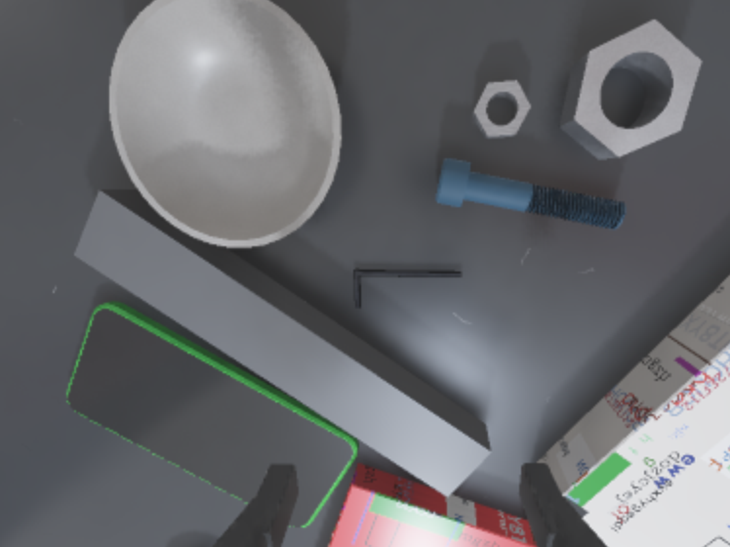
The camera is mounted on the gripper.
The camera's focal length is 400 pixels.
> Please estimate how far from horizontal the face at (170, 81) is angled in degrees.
48
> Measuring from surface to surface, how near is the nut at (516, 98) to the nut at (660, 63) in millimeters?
15
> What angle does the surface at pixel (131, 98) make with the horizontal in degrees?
63
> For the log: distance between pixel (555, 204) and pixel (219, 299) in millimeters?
153
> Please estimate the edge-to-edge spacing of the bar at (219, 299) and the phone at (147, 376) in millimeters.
15
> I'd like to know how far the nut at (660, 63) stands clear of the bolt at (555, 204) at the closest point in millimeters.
14
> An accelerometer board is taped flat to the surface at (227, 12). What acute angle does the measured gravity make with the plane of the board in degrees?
29
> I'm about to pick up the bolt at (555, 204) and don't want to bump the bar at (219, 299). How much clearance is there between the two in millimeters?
78
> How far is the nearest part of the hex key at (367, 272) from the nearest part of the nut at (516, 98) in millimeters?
58
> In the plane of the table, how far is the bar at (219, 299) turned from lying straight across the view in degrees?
33
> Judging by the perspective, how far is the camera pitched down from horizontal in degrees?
74
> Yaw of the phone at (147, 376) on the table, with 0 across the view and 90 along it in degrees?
29
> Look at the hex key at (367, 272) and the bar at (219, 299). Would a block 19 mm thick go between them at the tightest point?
Nope.
